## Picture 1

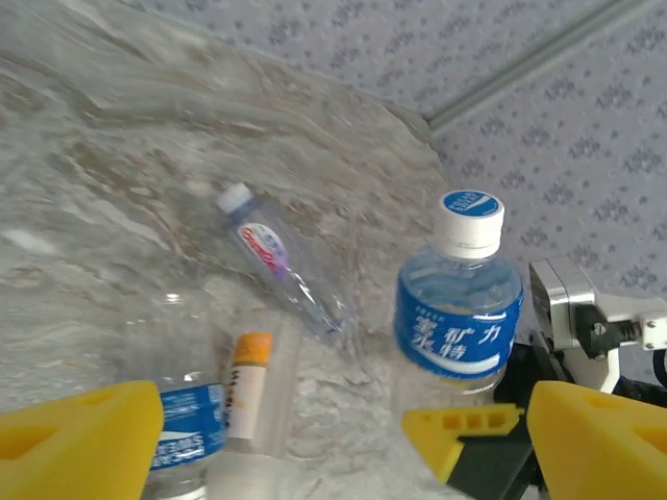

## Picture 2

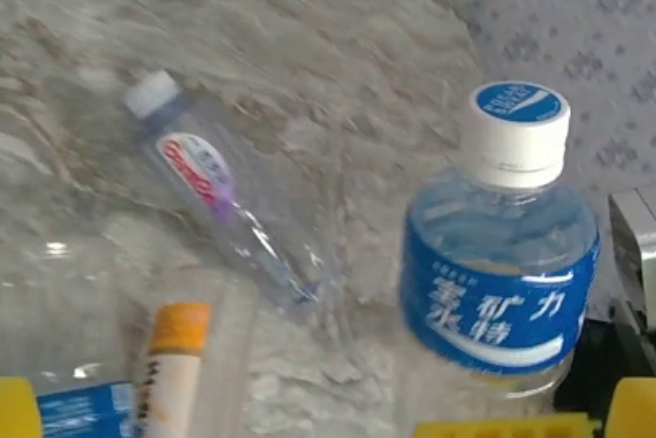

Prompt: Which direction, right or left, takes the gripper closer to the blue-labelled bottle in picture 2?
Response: right

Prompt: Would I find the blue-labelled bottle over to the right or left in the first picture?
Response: right

